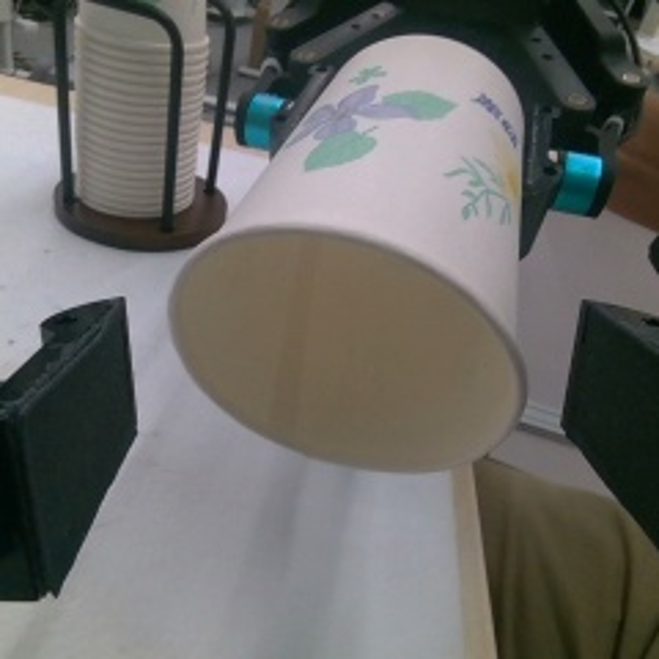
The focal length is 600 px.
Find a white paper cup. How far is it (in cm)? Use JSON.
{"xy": [355, 262], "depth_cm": 9.6}
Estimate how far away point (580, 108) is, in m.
0.16
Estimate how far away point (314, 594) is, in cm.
19.3
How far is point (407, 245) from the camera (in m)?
0.09
